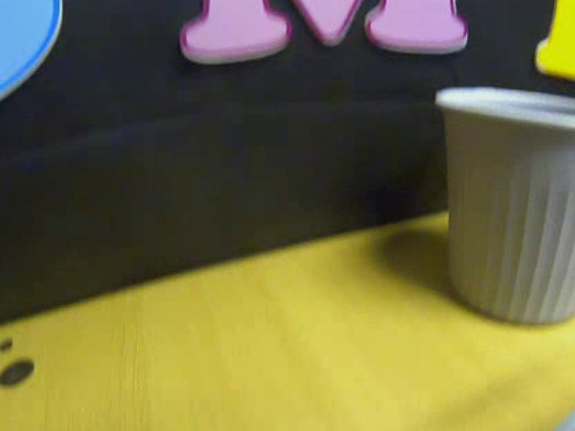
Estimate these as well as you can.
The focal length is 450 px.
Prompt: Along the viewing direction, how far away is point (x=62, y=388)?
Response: Point (x=62, y=388) is at a depth of 389mm.

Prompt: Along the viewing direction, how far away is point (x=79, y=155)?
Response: Point (x=79, y=155) is at a depth of 408mm.

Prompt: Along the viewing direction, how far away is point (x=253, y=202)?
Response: Point (x=253, y=202) is at a depth of 518mm.

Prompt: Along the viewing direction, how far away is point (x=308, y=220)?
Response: Point (x=308, y=220) is at a depth of 561mm.

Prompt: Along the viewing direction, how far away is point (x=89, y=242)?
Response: Point (x=89, y=242) is at a depth of 462mm.

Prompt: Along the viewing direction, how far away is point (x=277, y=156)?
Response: Point (x=277, y=156) is at a depth of 491mm.

